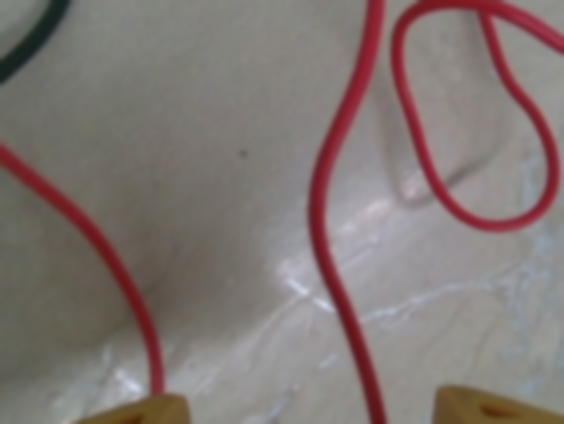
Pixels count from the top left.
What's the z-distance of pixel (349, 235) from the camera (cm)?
13.6
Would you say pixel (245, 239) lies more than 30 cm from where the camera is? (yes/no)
No.
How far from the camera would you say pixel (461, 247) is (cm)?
15.0
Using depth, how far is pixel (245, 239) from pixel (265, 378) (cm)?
3.8
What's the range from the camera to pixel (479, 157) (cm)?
14.6
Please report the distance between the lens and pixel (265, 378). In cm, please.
13.5
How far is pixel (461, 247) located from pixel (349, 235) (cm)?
3.7
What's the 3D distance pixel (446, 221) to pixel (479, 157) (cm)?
2.1
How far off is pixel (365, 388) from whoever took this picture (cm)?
14.5
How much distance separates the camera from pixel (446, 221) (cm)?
14.6
